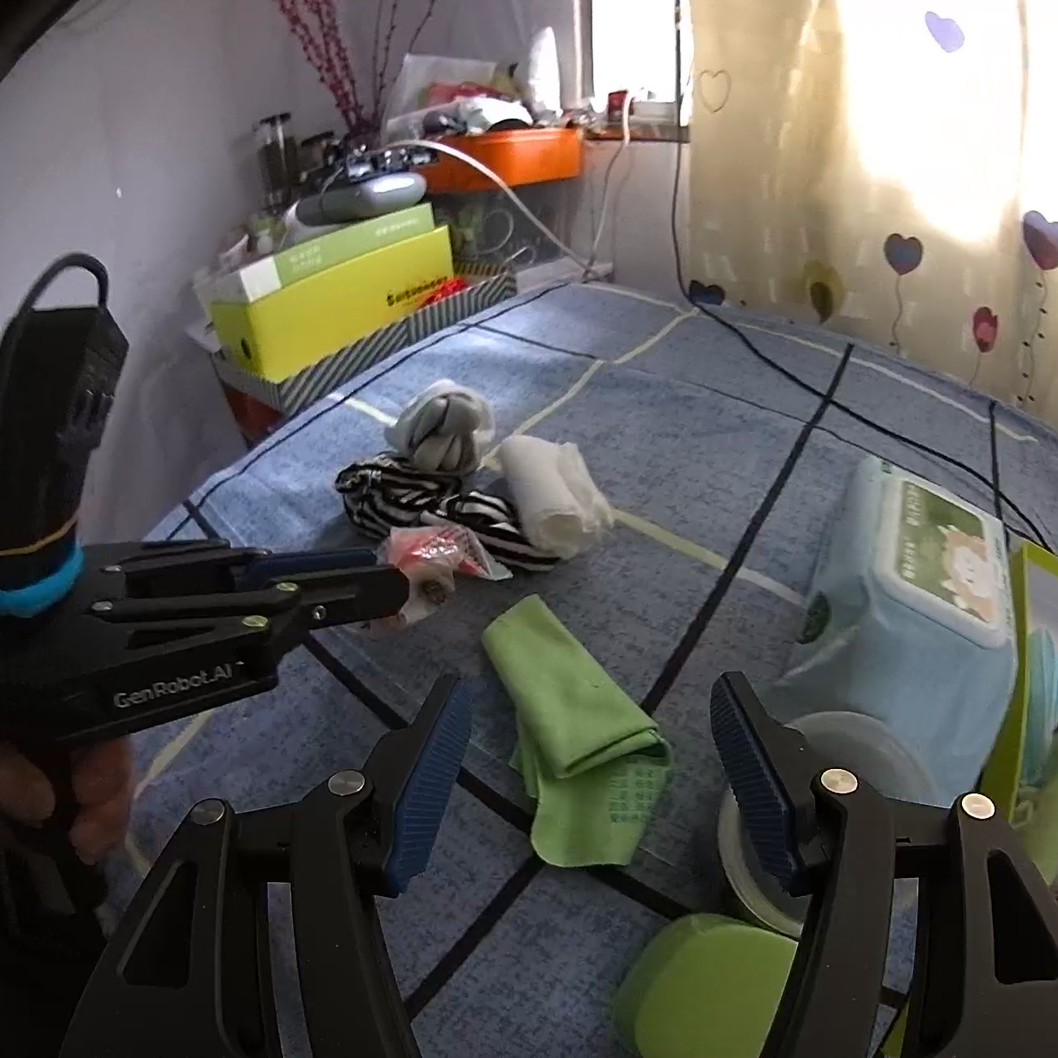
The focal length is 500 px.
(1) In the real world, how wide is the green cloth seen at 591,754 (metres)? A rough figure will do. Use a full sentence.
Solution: To fit around the green cloth seen at 591,754, the fingers should spread 0.05m.
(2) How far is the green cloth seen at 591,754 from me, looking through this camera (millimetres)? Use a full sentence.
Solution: Relative to the camera, the green cloth seen at 591,754 sits at a depth of 172mm.
